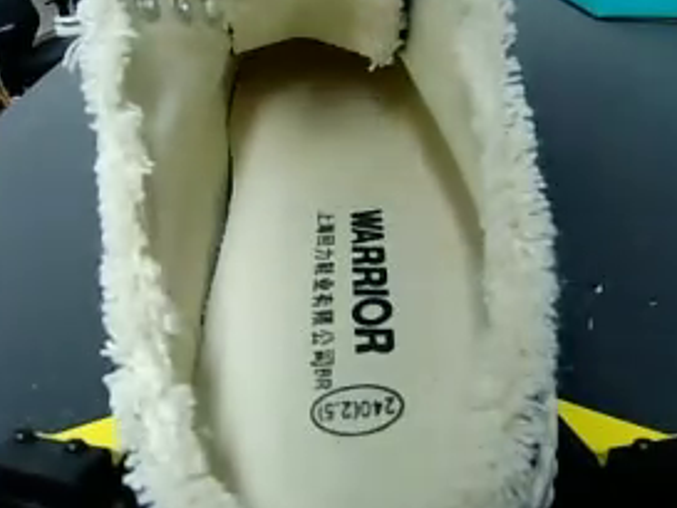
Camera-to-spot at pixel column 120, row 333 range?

8.1 centimetres

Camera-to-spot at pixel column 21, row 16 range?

201.6 centimetres

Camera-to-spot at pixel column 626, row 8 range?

31.6 centimetres

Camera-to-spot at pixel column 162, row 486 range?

6.7 centimetres

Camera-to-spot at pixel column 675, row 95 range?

22.3 centimetres

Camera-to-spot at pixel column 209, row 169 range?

13.3 centimetres

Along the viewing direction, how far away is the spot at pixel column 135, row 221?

8.9 centimetres

